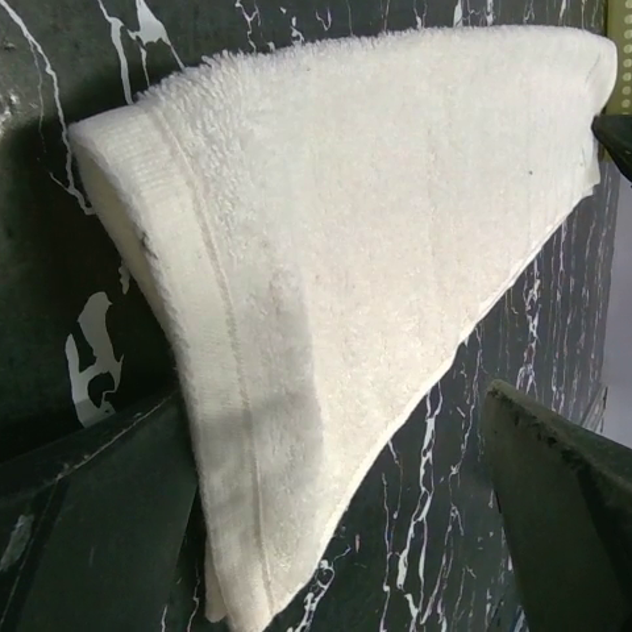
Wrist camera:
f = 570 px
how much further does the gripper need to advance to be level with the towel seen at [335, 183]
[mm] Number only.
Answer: 65
